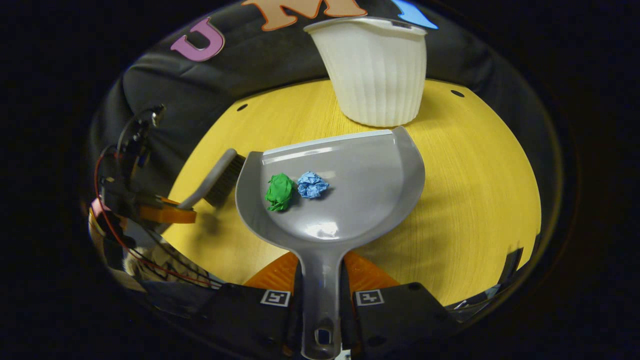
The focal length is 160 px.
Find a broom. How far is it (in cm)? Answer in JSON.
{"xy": [216, 180], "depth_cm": 29.0}
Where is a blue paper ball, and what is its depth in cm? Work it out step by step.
Location: (312, 184)
Edge pixels: (301, 196), (320, 176)
Size in pixels = sqrt((320 - 301)^2 + (196 - 176)^2) = 28 px
Actual size ≈ 3.3 cm
Distance = focal length * actual size / size in pixels = 160 * 3.3 / 28 = 18.9 cm
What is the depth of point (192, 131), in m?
0.592
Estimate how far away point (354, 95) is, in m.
0.243
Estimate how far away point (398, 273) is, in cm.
15.6
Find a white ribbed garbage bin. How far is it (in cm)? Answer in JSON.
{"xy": [376, 75], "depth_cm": 18.2}
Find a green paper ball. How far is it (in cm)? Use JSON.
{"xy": [279, 192], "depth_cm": 18.3}
